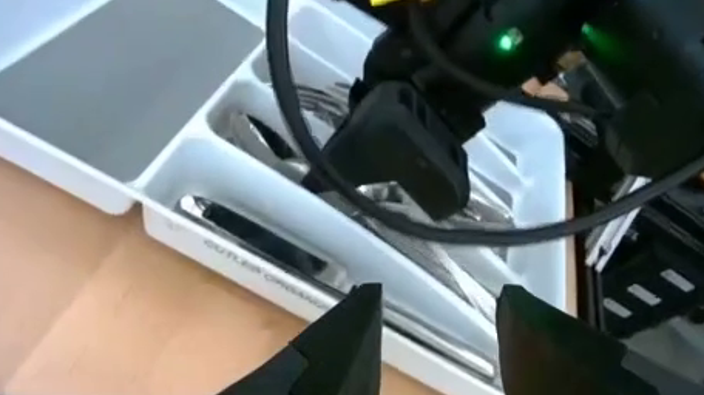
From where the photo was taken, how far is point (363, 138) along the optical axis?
19.0 centimetres

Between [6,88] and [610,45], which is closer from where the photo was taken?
[610,45]

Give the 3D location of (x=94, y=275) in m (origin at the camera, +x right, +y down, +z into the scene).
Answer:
(-0.128, 0.039, 0.253)

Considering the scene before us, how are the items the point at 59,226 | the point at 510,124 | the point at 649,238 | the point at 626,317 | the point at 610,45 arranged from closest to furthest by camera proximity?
the point at 610,45
the point at 59,226
the point at 510,124
the point at 649,238
the point at 626,317

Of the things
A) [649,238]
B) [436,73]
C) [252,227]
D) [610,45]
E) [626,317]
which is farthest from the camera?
[626,317]

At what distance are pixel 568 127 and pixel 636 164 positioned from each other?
0.370 m

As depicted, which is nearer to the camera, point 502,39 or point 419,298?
point 502,39

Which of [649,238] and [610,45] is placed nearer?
[610,45]

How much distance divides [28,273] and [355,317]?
0.218 metres

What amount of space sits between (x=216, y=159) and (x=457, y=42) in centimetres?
14.7

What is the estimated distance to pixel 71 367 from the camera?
0.225m

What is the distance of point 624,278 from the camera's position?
0.576 m

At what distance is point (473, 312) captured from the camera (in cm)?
31.8

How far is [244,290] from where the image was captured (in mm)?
283

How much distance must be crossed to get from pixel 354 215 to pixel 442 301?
7.8 cm

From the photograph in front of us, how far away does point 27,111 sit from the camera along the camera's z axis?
0.283 metres

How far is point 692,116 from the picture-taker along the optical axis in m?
0.163

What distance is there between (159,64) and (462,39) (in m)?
0.226

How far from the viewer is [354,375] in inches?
2.77

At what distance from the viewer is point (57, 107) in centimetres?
29.3

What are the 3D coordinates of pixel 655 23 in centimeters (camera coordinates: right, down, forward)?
(10.6, -6.1, 17.1)

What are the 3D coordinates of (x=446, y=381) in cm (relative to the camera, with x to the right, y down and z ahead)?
(5.5, 10.7, 28.2)

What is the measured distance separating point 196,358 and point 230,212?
0.278 feet
